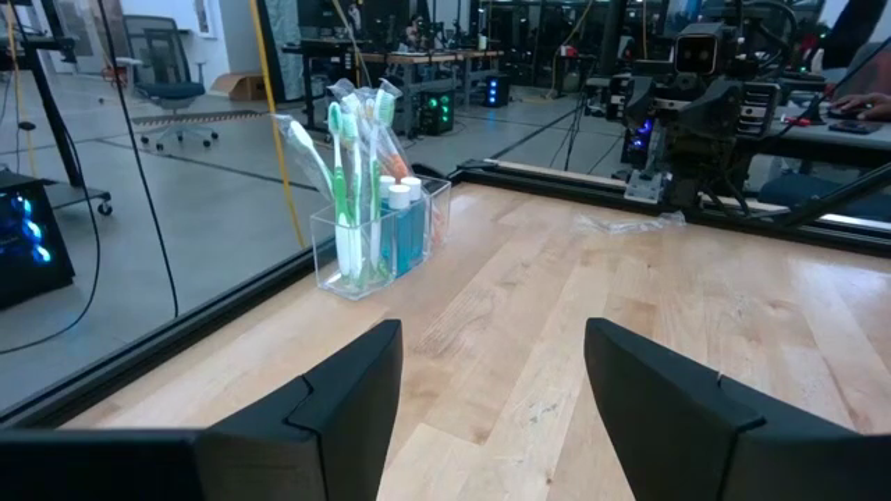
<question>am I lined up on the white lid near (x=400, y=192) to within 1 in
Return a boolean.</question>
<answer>false</answer>
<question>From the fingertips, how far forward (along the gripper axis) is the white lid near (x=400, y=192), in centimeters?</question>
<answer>The white lid near (x=400, y=192) is 35.7 cm ahead.</answer>
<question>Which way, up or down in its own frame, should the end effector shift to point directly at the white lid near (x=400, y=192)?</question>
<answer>To aim directly at the white lid near (x=400, y=192), the end effector must shift, in its own frame, down.</answer>
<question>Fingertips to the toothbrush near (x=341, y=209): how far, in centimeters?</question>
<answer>That's about 37.0 cm.</answer>
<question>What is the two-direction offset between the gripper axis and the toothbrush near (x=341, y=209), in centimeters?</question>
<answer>Shift 12.0 cm to the left and 5.6 cm down.</answer>
